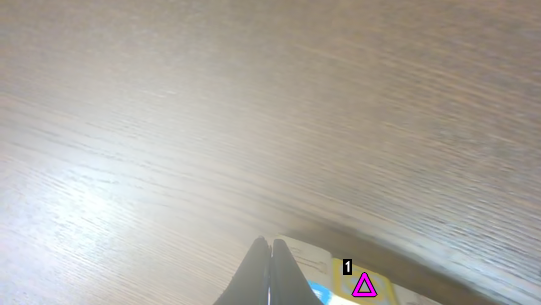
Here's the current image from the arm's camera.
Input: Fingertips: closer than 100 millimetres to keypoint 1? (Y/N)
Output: Y
